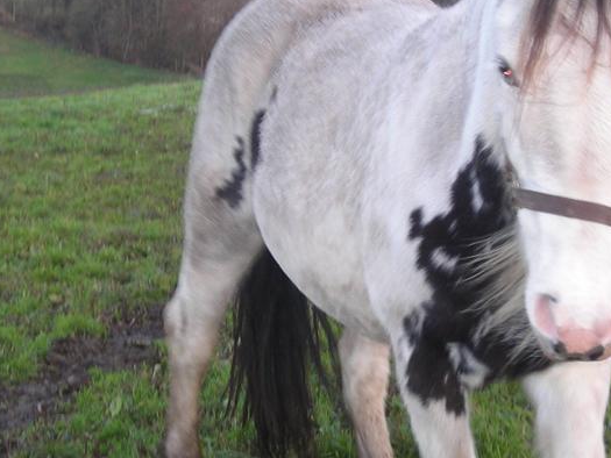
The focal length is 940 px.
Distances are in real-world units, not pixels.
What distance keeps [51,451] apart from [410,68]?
2.44 m

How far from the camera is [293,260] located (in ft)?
11.1

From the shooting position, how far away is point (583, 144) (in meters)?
1.95

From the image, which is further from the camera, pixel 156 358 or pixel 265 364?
pixel 156 358

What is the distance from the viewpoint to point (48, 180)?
988cm

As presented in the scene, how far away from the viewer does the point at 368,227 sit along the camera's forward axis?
2810 mm

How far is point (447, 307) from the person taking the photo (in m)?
2.48

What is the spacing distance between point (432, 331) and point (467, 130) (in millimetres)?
559

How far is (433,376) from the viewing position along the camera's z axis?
2595 mm

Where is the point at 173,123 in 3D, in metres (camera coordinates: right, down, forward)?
(-1.84, -1.48, 13.33)

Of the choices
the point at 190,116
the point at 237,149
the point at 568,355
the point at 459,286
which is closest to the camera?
the point at 568,355

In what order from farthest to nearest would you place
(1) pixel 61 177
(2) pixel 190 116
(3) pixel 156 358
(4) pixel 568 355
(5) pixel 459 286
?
(2) pixel 190 116 > (1) pixel 61 177 > (3) pixel 156 358 > (5) pixel 459 286 > (4) pixel 568 355

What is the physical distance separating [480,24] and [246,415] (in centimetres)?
227

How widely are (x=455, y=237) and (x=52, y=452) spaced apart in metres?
2.53

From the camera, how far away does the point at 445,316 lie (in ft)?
8.17

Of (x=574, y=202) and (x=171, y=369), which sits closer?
(x=574, y=202)

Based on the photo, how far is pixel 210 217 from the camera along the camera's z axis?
158 inches

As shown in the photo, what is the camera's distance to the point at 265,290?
13.4ft

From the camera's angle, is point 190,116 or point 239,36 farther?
point 190,116

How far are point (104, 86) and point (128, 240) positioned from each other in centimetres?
3336

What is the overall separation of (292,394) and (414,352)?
4.62 ft

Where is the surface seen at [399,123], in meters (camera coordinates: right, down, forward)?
(0.28, -0.31, 2.77)

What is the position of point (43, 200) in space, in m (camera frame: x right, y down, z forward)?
(-2.45, -0.27, 8.93)
